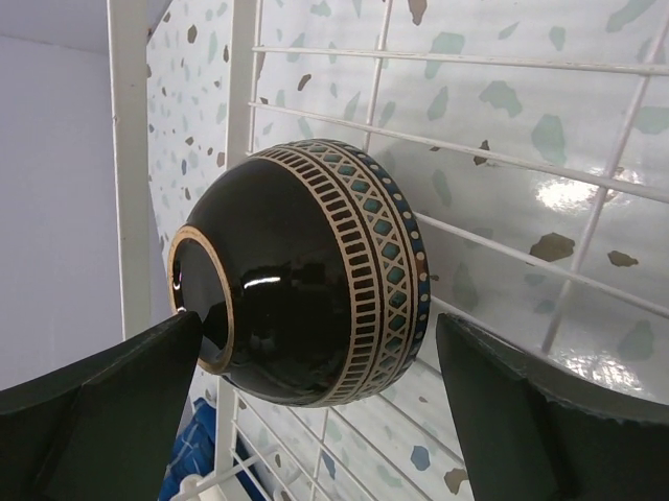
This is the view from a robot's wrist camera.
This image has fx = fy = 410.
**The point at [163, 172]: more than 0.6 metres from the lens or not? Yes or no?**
No

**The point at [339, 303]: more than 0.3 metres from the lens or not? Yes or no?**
No

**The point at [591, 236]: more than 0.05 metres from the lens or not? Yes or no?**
Yes

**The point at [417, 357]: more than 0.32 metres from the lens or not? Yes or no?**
No

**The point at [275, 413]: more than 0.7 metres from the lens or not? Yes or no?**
No

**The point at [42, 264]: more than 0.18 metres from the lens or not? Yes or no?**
Yes

